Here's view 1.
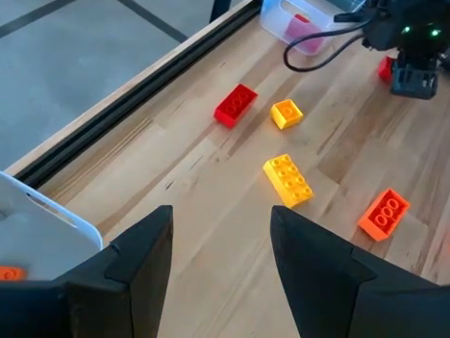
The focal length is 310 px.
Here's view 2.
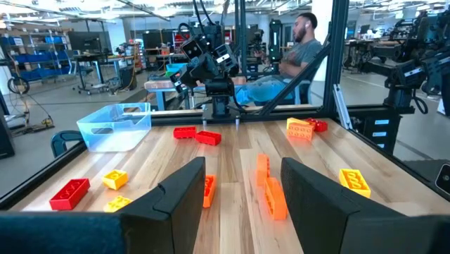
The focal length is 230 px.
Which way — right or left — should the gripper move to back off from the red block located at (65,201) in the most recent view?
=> right
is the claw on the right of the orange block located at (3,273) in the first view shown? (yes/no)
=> Yes.
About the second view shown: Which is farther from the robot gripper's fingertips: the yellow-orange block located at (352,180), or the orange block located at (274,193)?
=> yellow-orange block
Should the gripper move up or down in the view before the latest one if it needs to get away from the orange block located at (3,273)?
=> up
